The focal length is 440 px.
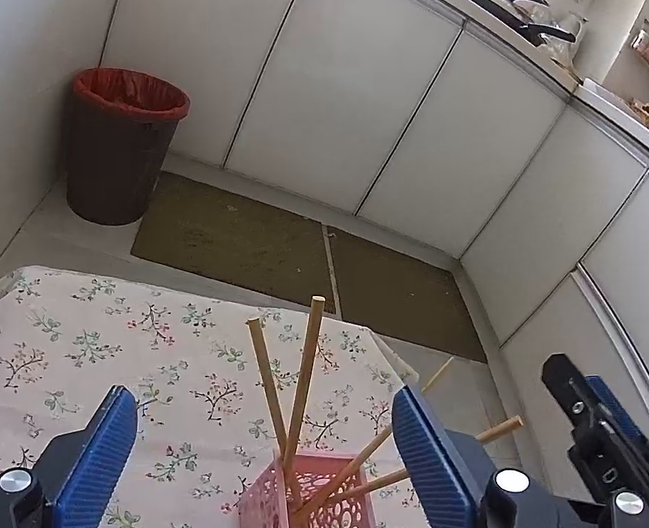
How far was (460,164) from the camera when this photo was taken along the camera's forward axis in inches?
47.57

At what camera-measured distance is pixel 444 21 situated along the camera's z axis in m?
0.944

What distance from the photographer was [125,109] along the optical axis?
28.75 inches

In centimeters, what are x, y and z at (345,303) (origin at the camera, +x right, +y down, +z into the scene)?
(5.4, 9.9, 110.8)

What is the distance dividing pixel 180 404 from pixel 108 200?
64.7 centimetres

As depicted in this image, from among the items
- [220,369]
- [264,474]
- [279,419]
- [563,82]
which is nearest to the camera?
[279,419]

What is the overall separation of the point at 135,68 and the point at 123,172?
1.040 ft

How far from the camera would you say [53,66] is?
66.1 cm

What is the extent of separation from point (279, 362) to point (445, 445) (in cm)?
41.2

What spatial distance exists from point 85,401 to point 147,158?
628 mm

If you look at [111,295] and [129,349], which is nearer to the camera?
[129,349]

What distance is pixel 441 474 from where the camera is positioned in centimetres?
8.8

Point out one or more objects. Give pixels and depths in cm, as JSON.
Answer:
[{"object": "floral tablecloth", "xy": [40, 359], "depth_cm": 35.5}, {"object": "pink holder", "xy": [307, 513], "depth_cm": 31.5}]

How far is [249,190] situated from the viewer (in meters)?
1.223

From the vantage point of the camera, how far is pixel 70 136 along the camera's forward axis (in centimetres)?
81.1

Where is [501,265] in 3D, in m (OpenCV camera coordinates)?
(0.525, 0.001, 1.229)

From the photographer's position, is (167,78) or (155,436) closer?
(155,436)

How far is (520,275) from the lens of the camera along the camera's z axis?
1.143 meters
